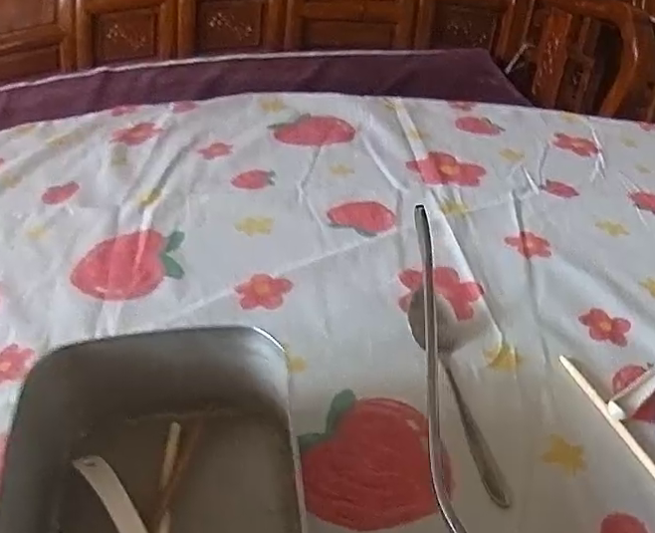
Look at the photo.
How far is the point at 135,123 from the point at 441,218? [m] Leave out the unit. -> 0.343
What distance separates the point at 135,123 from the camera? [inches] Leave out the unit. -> 23.8
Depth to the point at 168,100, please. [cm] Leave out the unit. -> 96.9
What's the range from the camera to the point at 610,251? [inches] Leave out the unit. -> 17.1
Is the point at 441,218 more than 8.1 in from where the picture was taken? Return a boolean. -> true
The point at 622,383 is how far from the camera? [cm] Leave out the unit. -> 31.9
